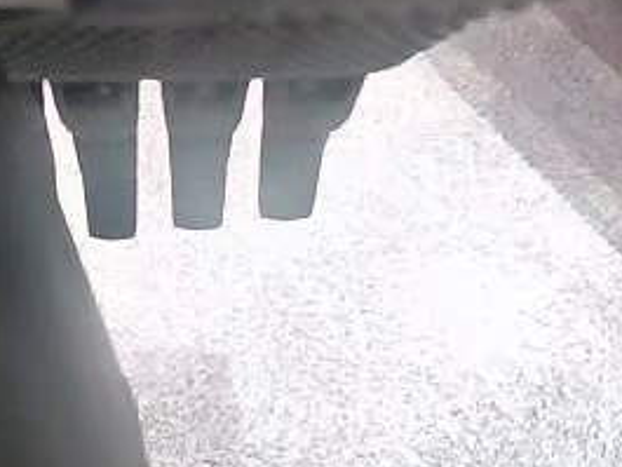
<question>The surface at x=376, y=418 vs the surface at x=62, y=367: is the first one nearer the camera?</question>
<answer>no</answer>
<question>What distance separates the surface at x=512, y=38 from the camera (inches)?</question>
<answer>about 28.7 inches</answer>
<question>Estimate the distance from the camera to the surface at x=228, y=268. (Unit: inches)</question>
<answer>about 23.7 inches</answer>
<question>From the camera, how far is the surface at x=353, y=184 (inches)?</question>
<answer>about 25.6 inches</answer>
